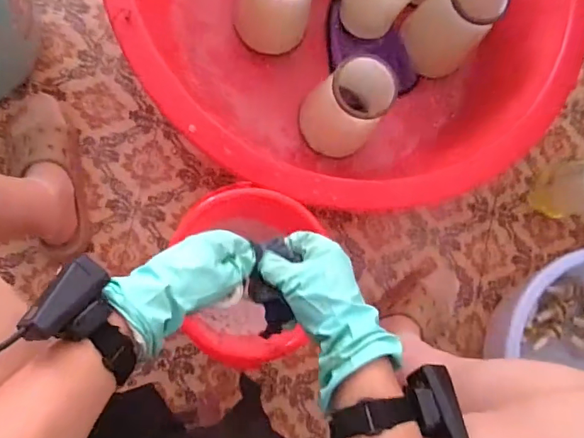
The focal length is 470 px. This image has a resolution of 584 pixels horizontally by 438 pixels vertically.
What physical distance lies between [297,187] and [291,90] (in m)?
0.262

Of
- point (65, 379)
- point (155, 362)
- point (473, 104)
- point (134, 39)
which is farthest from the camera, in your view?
point (473, 104)

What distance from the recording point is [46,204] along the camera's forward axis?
1.952 feet

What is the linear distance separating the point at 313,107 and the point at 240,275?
0.428 m

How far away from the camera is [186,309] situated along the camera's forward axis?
1.302 feet

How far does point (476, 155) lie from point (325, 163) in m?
0.233

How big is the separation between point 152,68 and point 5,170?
333 mm

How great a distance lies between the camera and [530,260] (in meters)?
0.907

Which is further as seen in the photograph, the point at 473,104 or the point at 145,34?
the point at 473,104

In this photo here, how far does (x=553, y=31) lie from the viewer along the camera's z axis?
76.9 cm

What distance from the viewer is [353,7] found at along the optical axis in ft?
2.672

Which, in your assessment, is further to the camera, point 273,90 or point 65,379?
point 273,90

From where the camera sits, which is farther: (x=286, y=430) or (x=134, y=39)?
(x=286, y=430)

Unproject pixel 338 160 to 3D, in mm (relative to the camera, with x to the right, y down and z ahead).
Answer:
(72, -95, 812)

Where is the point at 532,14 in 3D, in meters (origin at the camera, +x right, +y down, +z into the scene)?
(0.370, -0.317, 0.810)

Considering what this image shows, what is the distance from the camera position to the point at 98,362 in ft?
1.101

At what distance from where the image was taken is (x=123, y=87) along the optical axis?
773 millimetres

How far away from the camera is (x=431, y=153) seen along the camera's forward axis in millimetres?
826

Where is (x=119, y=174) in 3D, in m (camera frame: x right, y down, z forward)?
(-0.286, -0.072, 0.750)

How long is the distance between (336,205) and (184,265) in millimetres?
301

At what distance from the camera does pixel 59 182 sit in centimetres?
65.3

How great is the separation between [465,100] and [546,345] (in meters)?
0.442

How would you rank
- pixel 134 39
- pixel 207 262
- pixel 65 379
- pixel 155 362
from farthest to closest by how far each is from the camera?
pixel 155 362 → pixel 134 39 → pixel 207 262 → pixel 65 379
